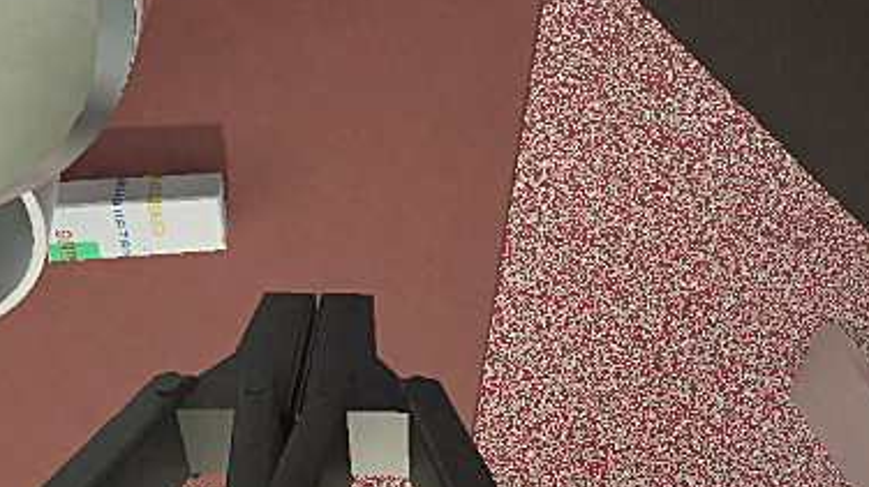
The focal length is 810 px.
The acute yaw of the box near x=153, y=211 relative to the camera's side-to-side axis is 3 degrees.
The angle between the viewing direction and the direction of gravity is 39 degrees.
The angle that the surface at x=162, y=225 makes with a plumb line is 90 degrees.
